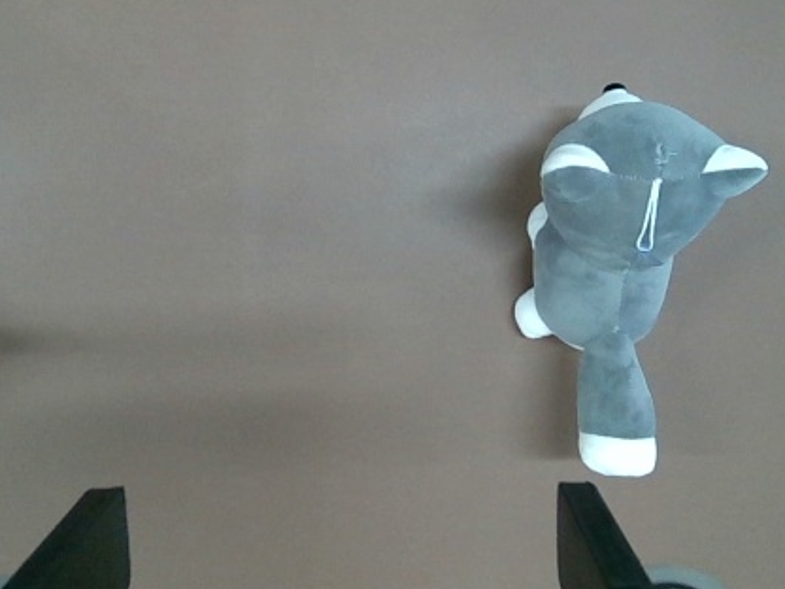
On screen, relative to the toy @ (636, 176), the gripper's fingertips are lower.
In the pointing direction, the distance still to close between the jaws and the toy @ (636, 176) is 29 centimetres.
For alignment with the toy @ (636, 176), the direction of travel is right.
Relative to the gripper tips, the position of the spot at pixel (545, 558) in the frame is lower.
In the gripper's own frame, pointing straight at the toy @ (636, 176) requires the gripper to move up.
